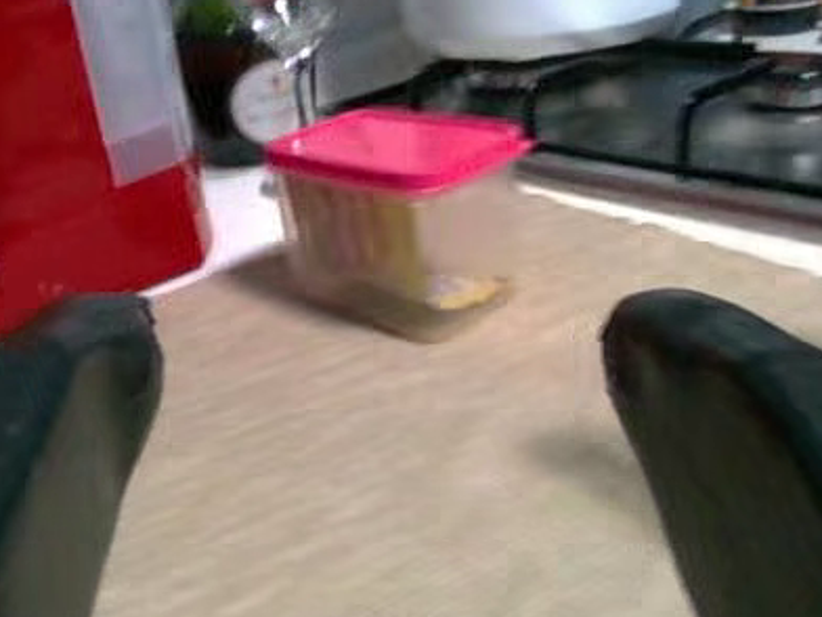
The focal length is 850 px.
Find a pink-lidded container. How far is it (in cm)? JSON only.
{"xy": [397, 204], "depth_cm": 29.6}
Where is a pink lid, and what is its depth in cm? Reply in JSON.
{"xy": [374, 147], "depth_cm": 32.3}
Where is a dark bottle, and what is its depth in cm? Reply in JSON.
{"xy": [238, 84], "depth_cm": 53.8}
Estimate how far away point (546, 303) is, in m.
0.329
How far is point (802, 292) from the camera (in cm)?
30.8
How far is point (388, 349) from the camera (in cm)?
31.4
